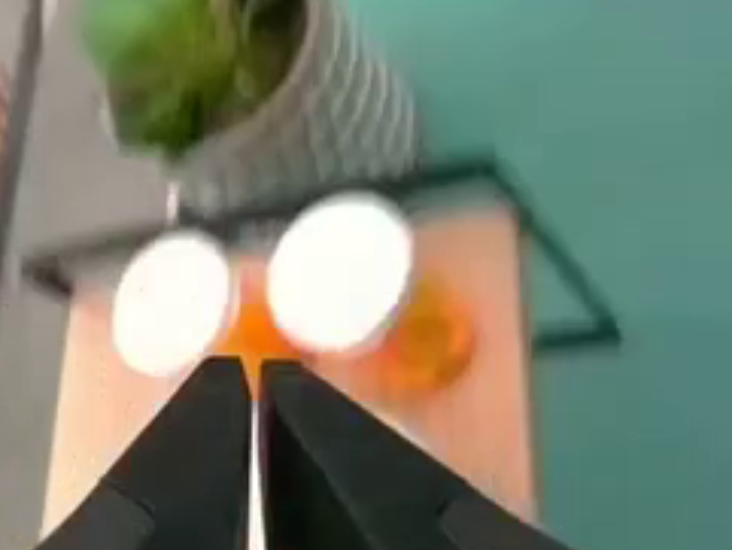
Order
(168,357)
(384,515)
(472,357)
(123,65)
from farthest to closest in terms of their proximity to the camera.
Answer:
(123,65) > (472,357) > (168,357) > (384,515)

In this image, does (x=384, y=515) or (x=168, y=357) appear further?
(x=168, y=357)

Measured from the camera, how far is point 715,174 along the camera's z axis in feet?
1.58

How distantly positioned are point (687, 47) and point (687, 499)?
8.45 inches

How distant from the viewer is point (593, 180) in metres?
0.51

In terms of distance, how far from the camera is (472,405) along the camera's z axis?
1.093 feet

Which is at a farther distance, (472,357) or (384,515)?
(472,357)

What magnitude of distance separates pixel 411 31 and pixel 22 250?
5.066 ft

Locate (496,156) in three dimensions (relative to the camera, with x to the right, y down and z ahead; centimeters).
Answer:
(6.4, -6.2, 53.1)

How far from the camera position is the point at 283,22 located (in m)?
0.45

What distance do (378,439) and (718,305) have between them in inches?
15.82

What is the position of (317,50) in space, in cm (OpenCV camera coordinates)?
(-2.3, -10.3, 45.1)

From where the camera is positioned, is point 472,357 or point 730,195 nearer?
point 472,357

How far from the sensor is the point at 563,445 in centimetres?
46.6

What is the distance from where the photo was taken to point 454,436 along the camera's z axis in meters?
0.33

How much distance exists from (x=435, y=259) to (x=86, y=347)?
15.6cm

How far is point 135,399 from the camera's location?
390 millimetres

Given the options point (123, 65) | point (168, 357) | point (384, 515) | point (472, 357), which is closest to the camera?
point (384, 515)

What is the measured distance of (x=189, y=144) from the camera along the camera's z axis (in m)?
0.46

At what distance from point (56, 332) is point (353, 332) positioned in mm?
1648

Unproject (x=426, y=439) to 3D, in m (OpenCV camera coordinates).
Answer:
(0.018, 0.053, 0.336)

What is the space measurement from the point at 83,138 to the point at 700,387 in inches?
67.65

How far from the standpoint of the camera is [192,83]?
436 millimetres
